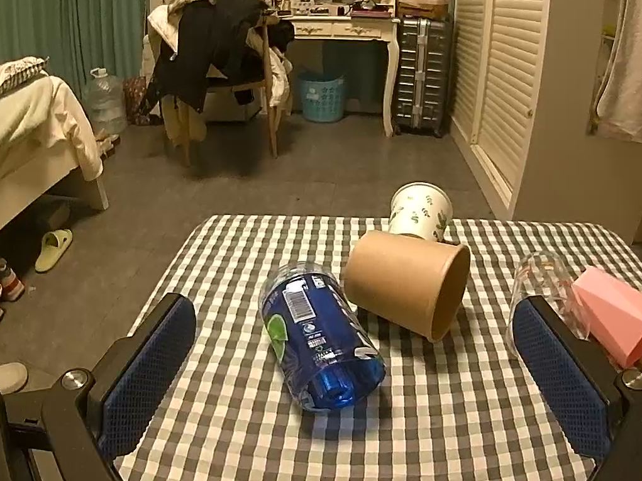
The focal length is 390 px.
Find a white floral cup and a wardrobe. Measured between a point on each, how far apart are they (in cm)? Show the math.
White floral cup: at (422, 212), depth ≈ 39.7 cm
Wardrobe: at (525, 9), depth ≈ 125.6 cm
Offset across the image ≈ 91.3 cm
Depth offset = 125.6 − 39.7 = 85.9 cm
Total distance = √(offset across the image² + depth offset²) = √(91.3² + 85.9²) = 125.4 cm
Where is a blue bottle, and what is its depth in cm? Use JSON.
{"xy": [321, 339], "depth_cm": 24.0}
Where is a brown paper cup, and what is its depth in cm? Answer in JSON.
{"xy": [409, 283], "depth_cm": 29.1}
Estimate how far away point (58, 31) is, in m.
2.446
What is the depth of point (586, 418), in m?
0.064
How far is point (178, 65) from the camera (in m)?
1.415
